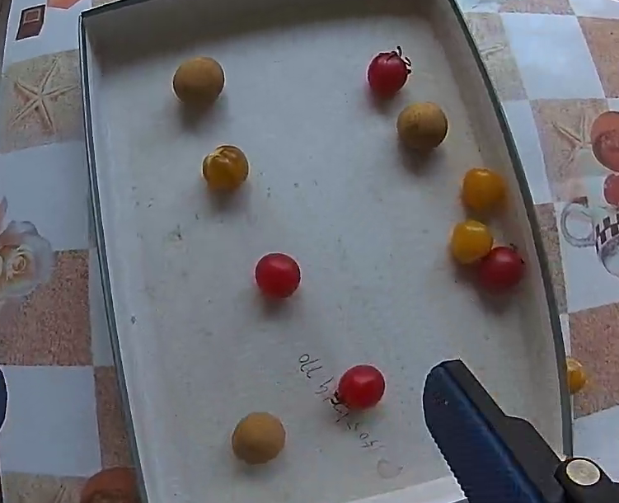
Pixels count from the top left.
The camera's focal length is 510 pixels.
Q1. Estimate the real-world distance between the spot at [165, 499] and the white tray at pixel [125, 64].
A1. Around 25 centimetres, point to point.

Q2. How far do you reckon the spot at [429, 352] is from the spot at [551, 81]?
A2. Somewhere around 19 centimetres.

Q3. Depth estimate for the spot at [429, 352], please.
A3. Maybe 26 centimetres.

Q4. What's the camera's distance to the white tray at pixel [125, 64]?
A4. 27 centimetres from the camera.

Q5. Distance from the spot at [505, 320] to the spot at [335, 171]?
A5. It's about 12 centimetres.

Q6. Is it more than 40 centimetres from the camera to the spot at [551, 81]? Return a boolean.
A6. false

